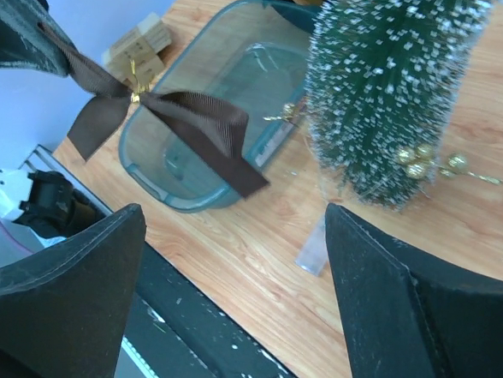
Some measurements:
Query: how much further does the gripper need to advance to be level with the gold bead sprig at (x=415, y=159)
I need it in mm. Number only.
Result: 99
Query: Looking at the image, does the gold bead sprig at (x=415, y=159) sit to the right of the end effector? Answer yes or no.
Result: Yes
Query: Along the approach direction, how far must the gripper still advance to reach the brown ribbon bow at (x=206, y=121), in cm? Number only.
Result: 3.8
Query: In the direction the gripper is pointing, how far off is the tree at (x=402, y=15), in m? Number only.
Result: 0.072
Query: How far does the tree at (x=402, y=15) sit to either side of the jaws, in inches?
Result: 3.1 right
